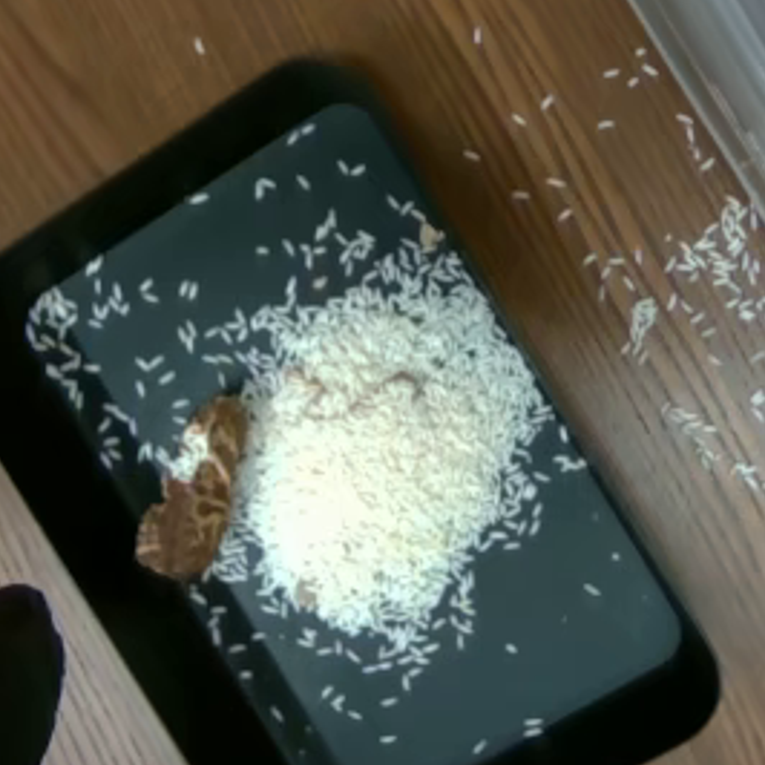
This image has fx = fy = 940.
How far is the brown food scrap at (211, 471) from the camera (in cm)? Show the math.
Physical span: about 6.7 cm
Endpoints: (161, 574), (243, 409)
Apparent span = sqrt((243 - 161)^2 + (574 - 409)^2) = 184 px
Depth = focal length * physical span / apparent span = 940 * 6.7 / 184 = 34.2 cm
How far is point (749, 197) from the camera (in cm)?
34.3
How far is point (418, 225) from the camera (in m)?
0.353
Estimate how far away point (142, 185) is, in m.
0.355
